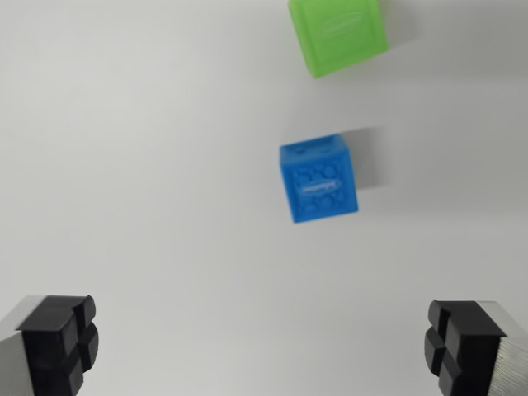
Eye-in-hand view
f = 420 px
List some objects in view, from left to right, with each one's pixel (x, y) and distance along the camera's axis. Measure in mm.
blue cube: [318, 174], 323 mm
green cube: [333, 35], 284 mm

